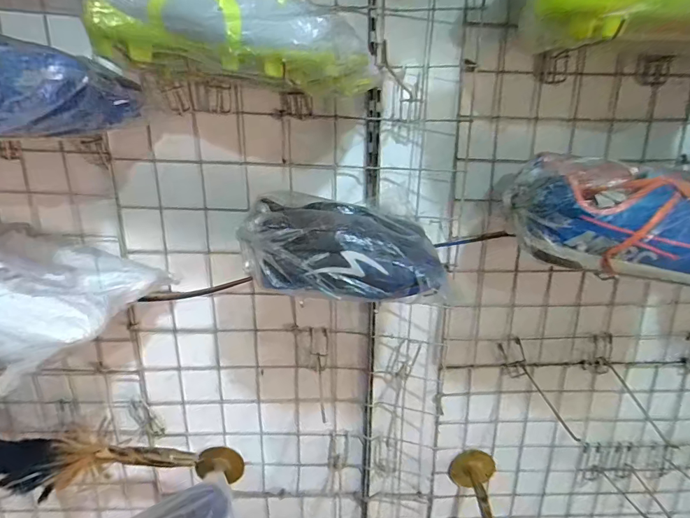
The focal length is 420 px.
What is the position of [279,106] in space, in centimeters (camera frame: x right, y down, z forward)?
(-7.8, -18.4, 51.1)

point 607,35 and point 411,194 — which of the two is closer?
point 607,35

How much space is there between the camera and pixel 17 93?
0.312 m

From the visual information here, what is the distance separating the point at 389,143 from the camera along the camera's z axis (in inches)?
20.84

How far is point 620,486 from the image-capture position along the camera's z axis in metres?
0.672

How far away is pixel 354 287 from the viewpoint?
403 millimetres

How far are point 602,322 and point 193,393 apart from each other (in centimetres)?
61.8

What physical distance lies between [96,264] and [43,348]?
0.375 ft

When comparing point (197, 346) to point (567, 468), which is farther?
point (567, 468)

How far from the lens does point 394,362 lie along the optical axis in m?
0.619

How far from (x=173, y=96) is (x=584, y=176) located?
1.511 feet

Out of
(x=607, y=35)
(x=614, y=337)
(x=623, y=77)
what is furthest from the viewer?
(x=614, y=337)

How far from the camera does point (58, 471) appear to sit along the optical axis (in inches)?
21.06

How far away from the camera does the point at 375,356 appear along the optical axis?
62.9cm

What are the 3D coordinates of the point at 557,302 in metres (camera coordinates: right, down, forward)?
(0.310, 0.064, 0.595)

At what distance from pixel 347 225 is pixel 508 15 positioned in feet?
1.056

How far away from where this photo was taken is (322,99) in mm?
505

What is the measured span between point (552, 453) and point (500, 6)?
0.666 metres

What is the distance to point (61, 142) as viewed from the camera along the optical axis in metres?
0.525

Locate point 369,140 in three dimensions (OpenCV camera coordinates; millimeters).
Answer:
(31, -148, 523)

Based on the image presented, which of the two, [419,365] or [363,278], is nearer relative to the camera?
[363,278]

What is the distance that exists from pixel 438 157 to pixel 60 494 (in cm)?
78.6

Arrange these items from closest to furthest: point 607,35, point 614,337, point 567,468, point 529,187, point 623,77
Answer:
1. point 607,35
2. point 529,187
3. point 623,77
4. point 614,337
5. point 567,468
